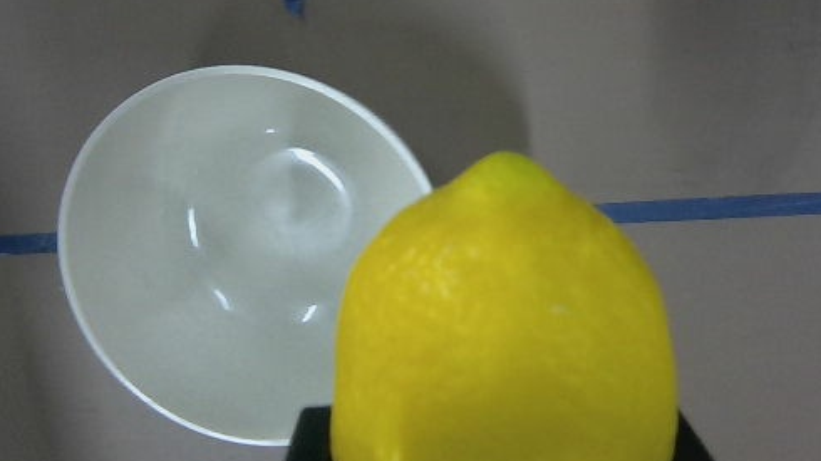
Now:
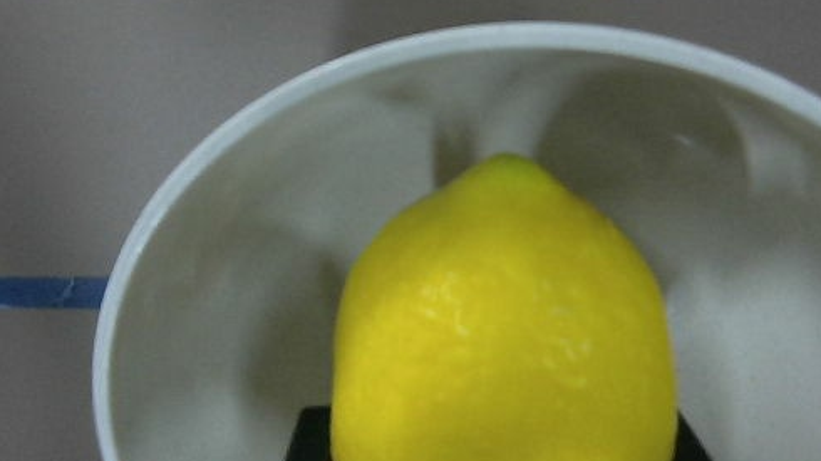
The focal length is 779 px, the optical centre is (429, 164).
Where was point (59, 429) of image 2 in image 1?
[24, 336]
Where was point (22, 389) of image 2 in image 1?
[2, 309]
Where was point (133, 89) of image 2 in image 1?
[77, 119]
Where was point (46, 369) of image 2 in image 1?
[18, 294]
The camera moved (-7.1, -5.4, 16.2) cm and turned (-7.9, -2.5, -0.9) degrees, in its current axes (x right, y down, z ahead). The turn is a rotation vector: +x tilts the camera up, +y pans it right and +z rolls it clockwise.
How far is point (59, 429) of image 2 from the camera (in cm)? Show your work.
Match in image 1: (24, 336)
Lens distortion: small
With the camera's turn undone = (24, 336) rotated by (7.9, 2.5, 0.9) degrees = (72, 218)
Parallax in y = 218 - 429 = -211 px
Pixels from centre = 218 - 164 = 54 px
Depth = (focal length * move down - pixels from centre * move ahead) / parallax = (779 * (-5.4) - 54 * 16.2) / (-211) = (-4206.6 - 874.8) / (-211) = -5081.4 / (-211) = 24.1 cm
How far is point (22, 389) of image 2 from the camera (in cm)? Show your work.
Match in image 1: (2, 309)
Lens distortion: small
With the camera's turn undone = (2, 309) rotated by (7.9, 2.5, 0.9) degrees = (50, 192)
Parallax in y = 192 - 389 = -197 px
Pixels from centre = 192 - 164 = 28 px
Depth = (focal length * move down - pixels from centre * move ahead) / parallax = (779 * (-5.4) - 28 * 16.2) / (-197) = (-4206.6 - 453.6) / (-197) = -4660.2 / (-197) = 23.7 cm
